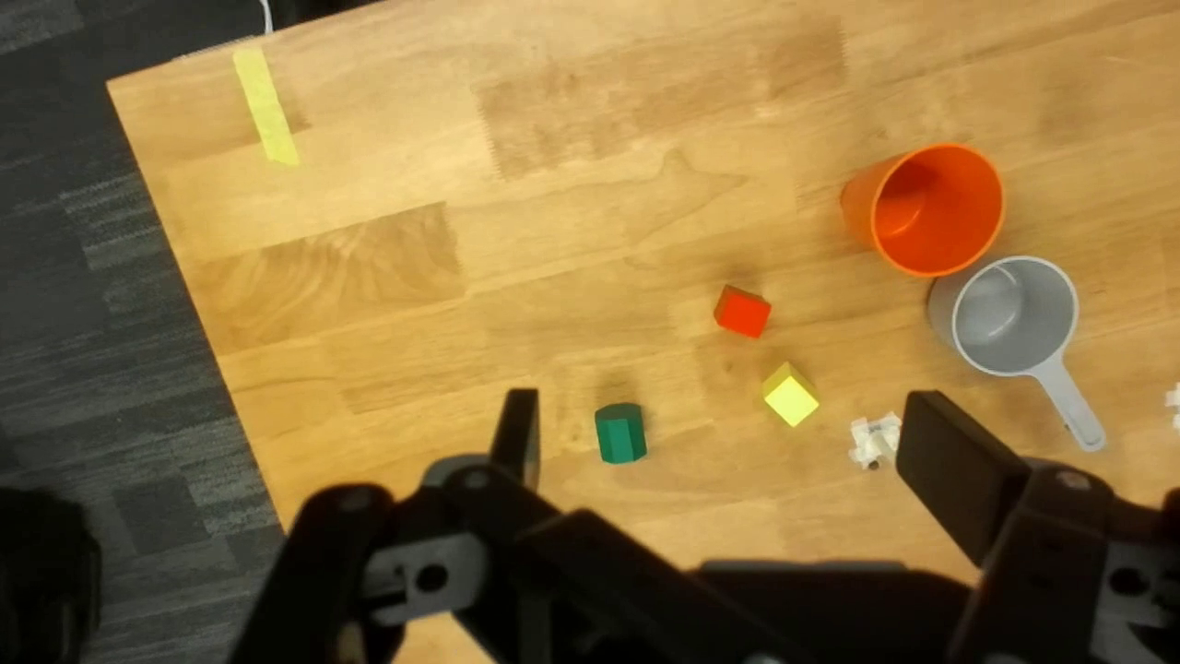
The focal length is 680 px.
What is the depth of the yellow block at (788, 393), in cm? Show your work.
Physical size ~ 4.1 cm
Opposite edges: (771, 376), (809, 414)
Size in the image = sqrt((809 - 771)**2 + (414 - 376)**2) = 54 px
Distance = focal length * physical size / size in the image = 680 * 4.1 / 54 = 51.6 cm
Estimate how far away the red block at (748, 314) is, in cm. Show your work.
Physical size ~ 3.8 cm
Opposite edges: (718, 303), (766, 321)
Size in the image = sqrt((766 - 718)**2 + (321 - 303)**2) = 51 px
Distance = focal length * physical size / size in the image = 680 * 3.8 / 51 = 50.7 cm
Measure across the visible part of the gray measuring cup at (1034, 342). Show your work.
Physical size ~ 7.3 cm
Opposite edges: (1010, 375), (1075, 289)
Size in the image = sqrt((1075 - 1010)**2 + (375 - 289)**2) = 108 px
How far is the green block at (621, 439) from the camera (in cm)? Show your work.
Physical size ~ 4.6 cm
Opposite edges: (616, 404), (625, 462)
Size in the image = sqrt((625 - 616)**2 + (462 - 404)**2) = 59 px
Distance = focal length * physical size / size in the image = 680 * 4.6 / 59 = 53.0 cm
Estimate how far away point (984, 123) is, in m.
0.497
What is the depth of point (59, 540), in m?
1.376
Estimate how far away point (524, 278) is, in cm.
54.0
